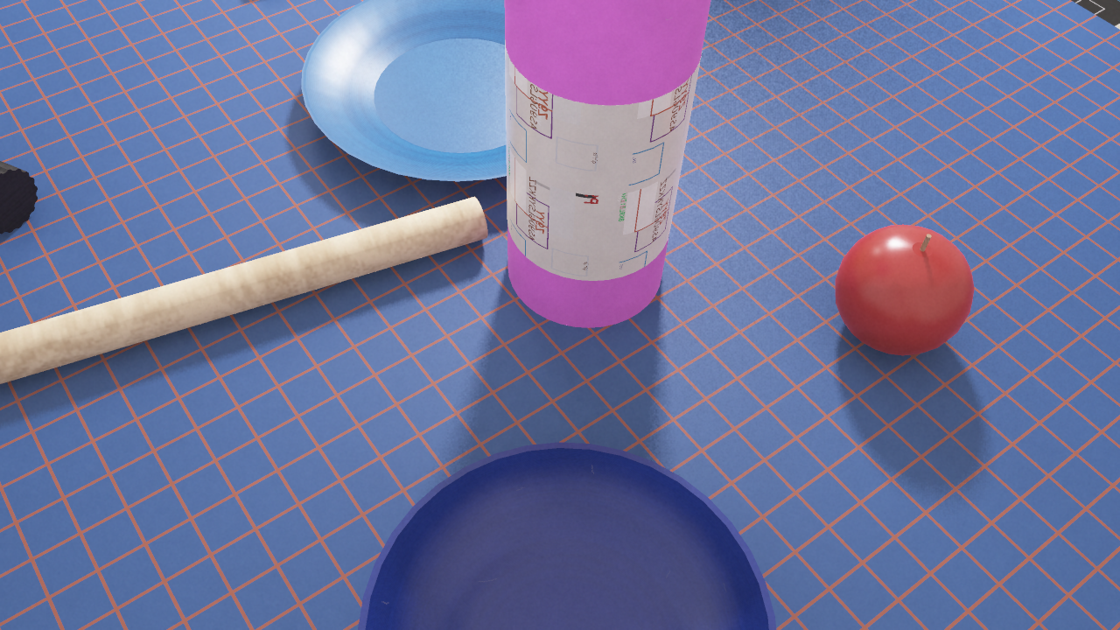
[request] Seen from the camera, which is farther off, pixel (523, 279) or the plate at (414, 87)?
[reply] plate at (414, 87)
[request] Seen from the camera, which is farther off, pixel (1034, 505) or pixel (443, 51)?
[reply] pixel (443, 51)
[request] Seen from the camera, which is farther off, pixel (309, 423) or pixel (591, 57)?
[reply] pixel (309, 423)
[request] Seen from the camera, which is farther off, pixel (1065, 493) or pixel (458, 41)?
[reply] pixel (458, 41)
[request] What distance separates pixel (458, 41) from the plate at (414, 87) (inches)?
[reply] 2
